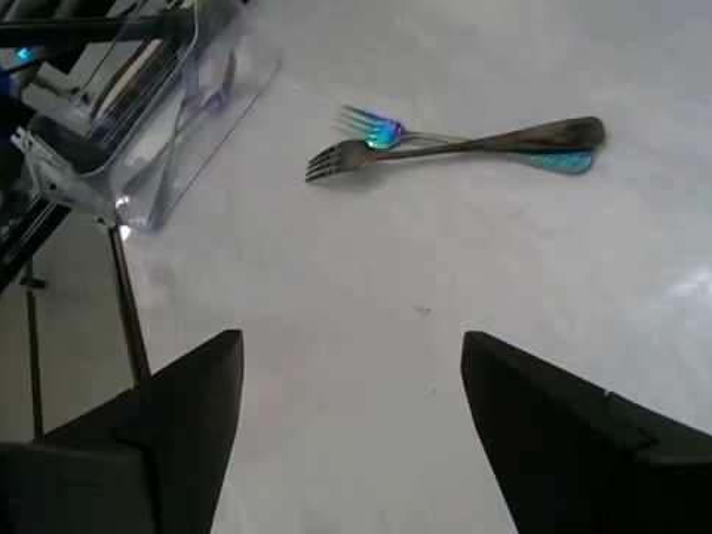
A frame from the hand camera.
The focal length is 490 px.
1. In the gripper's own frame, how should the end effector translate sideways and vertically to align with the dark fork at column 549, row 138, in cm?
Move 12.3cm to the right and 3.1cm up.
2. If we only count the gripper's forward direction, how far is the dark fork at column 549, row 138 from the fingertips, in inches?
I'd say 7.2in.
